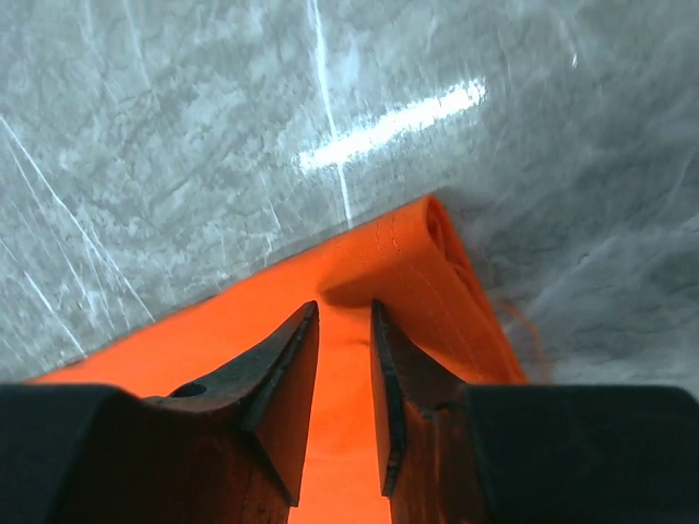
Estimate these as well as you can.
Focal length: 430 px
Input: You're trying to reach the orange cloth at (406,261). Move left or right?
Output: right
